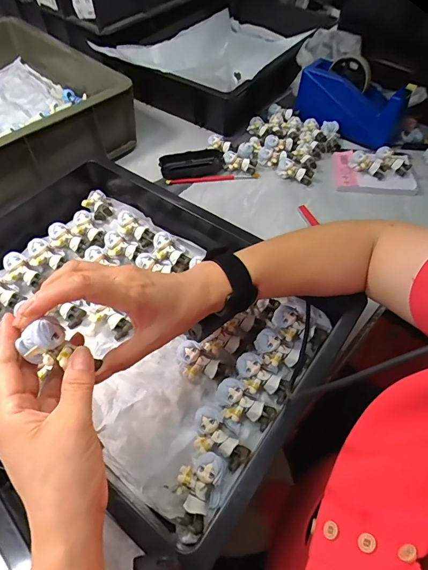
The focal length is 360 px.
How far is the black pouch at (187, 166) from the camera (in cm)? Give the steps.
Edge pixels: (160, 169), (223, 160)
Actual span ≈ 11.5 cm
Apparent span = sqrt((223 - 160)^2 + (169 - 160)^2) = 64 px
Distance from the camera = focal length * actual span / apparent span = 360 * 11.5 / 64 = 64.7 cm
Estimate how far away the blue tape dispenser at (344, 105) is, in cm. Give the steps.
Edge pixels: (298, 86), (402, 124)
Actual span ≈ 19.2 cm
Apparent span = sqrt((402 - 298)^2 + (124 - 86)^2) = 111 px
Distance from the camera = focal length * actual span / apparent span = 360 * 19.2 / 111 = 62.3 cm
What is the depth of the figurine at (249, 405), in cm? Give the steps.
Edge pixels: (217, 388), (267, 427)
Actual span ≈ 6.5 cm
Apparent span = sqrt((267 - 217)^2 + (427 - 388)^2) = 63 px
Distance from the camera = focal length * actual span / apparent span = 360 * 6.5 / 63 = 37.1 cm
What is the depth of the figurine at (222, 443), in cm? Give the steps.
Edge pixels: (197, 410), (238, 468)
Actual span ≈ 6.9 cm
Apparent span = sqrt((238 - 197)^2 + (468 - 410)^2) = 71 px
Distance from the camera = focal length * actual span / apparent span = 360 * 6.9 / 71 = 35.0 cm
